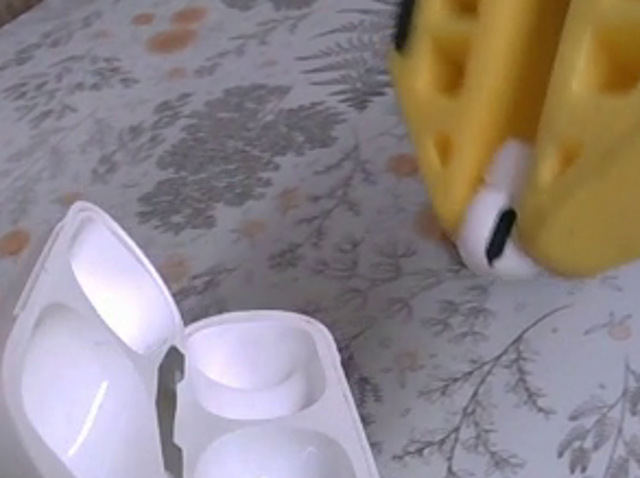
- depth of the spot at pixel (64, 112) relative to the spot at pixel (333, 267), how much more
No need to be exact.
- Close to 0.16m.
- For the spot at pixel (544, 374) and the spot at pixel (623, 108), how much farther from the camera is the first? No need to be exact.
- About 0.23m.
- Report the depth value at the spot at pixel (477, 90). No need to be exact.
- It's 0.14m away.
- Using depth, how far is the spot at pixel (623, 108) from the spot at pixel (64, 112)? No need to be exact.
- Roughly 0.51m.
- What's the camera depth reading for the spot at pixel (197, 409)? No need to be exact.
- The camera is 0.09m from the spot at pixel (197, 409).
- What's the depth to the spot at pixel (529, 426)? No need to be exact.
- 0.33m from the camera.
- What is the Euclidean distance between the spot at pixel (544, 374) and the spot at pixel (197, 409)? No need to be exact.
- Somewhere around 0.28m.
